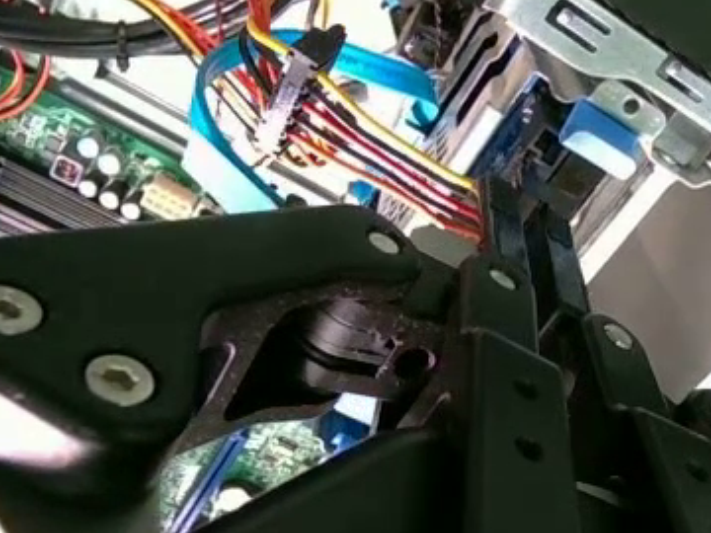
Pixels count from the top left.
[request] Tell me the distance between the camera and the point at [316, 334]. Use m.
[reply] 0.112 m
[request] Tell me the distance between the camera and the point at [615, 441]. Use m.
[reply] 0.103 m
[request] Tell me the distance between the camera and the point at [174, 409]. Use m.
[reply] 0.073 m
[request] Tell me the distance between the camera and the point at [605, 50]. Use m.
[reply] 0.141 m
